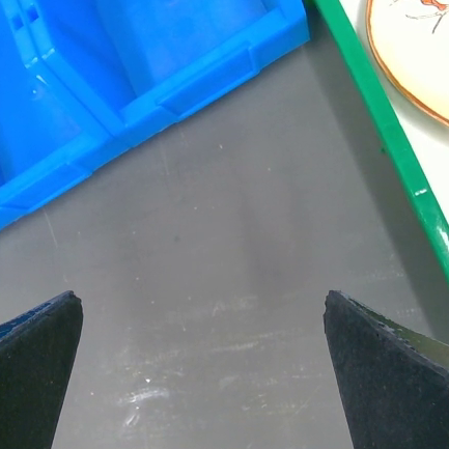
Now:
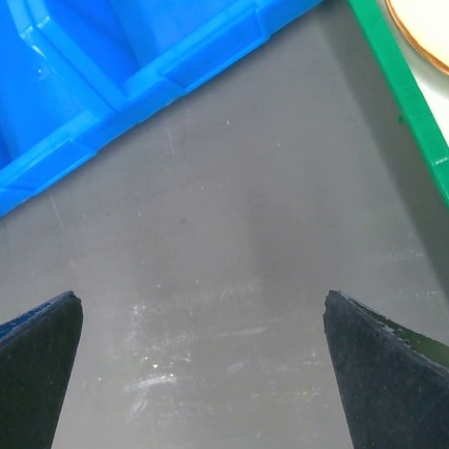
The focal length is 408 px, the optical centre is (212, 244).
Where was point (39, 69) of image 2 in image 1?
[34, 91]
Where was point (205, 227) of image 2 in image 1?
[198, 246]
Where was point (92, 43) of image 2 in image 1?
[93, 70]
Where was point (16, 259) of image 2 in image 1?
[8, 275]
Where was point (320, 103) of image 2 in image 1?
[308, 131]
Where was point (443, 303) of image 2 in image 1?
[421, 320]
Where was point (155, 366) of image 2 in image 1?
[147, 380]
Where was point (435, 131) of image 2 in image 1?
[414, 165]
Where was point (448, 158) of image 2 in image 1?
[427, 189]
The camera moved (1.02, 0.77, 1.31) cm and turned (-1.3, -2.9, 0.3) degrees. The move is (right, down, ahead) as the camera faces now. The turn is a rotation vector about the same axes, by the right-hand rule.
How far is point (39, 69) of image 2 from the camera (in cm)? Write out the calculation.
Match in image 1: (34, 91)
Lens distortion: small
Without the rotation = (34, 91) rotated by (1.3, 2.9, -0.3) degrees = (56, 84)
Disparity in x = 56 - 39 = 17 px
Pixels from centre = 56 - 212 = -156 px
Depth = (focal length * move right - pixels from centre * move ahead) / disparity = (408 * 1.02 - (-156) * 1.31) / 17 = (416.16 - (-204.36)) / 17 = 620.52 / 17 = 36.5 cm
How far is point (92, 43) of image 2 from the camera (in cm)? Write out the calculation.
Match in image 1: (93, 70)
Lens distortion: small
Without the rotation = (93, 70) rotated by (1.3, 2.9, -0.3) degrees = (113, 62)
Disparity in x = 113 - 92 = 21 px
Pixels from centre = 113 - 212 = -99 px
Depth = (focal length * move right - pixels from centre * move ahead) / disparity = (408 * 1.02 - (-99) * 1.31) / 21 = (416.16 - (-129.69)) / 21 = 545.85 / 21 = 26.0 cm
